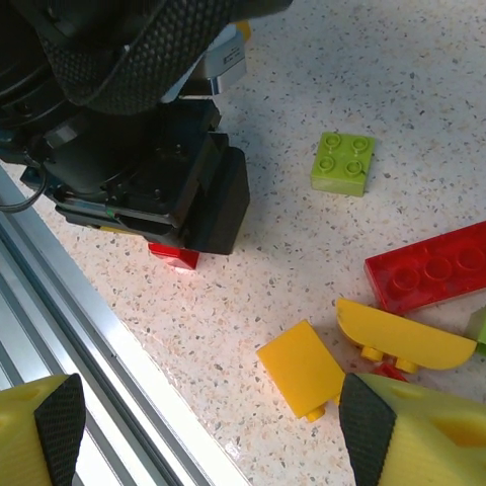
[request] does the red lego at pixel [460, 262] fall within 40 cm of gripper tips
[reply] yes
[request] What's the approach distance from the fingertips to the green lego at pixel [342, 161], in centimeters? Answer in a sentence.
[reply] The approach depth from the fingertips to the green lego at pixel [342, 161] is about 16.7 cm.
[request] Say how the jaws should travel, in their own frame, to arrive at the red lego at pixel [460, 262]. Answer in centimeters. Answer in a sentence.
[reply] Move 12.7 cm to the right, 2.3 cm down and 10.7 cm forward.
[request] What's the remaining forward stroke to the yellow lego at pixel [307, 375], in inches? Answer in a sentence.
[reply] The gripper's remaining advance to be level with the yellow lego at pixel [307, 375] is 3.1 in.
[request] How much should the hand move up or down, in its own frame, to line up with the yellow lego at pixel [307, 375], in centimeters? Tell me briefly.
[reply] Go 7.1 cm down.
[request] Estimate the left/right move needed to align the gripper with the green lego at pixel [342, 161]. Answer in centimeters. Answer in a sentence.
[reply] The lateral move that lines the hand up with the green lego at pixel [342, 161] is 8.0 cm to the right.
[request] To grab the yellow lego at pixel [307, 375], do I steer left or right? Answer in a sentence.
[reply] Compared with the jaws, the yellow lego at pixel [307, 375] is off to the right.
